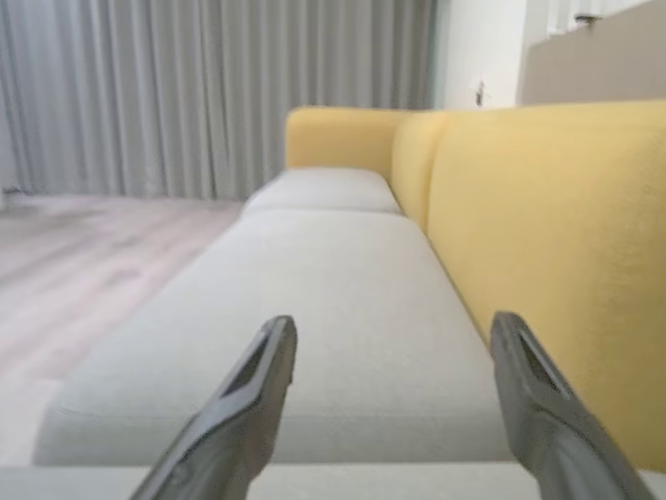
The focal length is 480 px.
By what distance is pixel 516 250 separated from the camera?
65.2 cm

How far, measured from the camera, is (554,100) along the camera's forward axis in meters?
1.341

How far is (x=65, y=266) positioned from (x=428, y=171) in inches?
59.36

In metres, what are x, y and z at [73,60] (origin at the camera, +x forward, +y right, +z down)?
(3.440, -1.690, -1.233)

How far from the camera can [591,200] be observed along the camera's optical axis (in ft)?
1.561

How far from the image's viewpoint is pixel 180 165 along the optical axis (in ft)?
11.725

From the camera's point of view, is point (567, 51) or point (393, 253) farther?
point (567, 51)

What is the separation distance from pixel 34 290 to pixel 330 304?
4.954ft

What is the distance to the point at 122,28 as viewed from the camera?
338.2 centimetres

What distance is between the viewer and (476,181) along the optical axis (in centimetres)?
93.2

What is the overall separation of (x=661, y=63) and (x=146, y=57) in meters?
3.274

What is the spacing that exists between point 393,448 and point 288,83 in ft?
10.587

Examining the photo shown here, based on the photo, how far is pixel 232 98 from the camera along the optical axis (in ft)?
11.355

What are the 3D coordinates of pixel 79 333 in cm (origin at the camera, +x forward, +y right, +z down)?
(146.5, -73.0, 24.5)

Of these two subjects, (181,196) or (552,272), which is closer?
(552,272)

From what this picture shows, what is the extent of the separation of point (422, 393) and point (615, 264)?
0.250 m

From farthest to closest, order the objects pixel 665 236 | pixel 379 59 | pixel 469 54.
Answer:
pixel 379 59
pixel 469 54
pixel 665 236

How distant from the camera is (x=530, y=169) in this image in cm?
65.5

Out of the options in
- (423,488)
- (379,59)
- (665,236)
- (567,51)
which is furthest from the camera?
(379,59)

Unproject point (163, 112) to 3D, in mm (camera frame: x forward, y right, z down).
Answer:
(3494, -1136, -922)

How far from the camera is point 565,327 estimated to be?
49.8cm

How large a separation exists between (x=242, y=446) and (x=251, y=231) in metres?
1.147

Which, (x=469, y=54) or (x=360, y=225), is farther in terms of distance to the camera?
(x=469, y=54)
